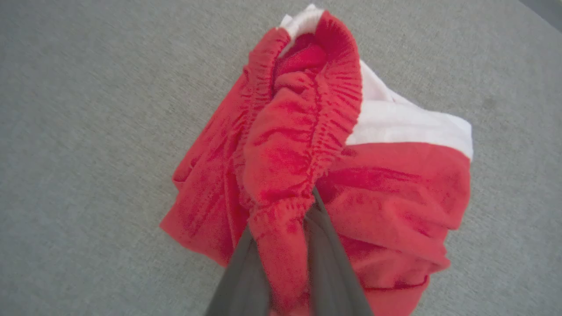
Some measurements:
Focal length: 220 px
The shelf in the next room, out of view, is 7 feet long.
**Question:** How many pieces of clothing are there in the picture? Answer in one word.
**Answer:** One

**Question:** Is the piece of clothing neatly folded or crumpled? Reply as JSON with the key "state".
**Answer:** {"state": "crumpled"}

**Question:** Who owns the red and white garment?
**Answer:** The photo can't tell us who owns it.

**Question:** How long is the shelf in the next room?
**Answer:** 7 feet

**Question:** Which one is closer to the lens, point (68, 118) or the crumpled garment @ (394, 197), in this image?
**Answer:** crumpled garment @ (394, 197)

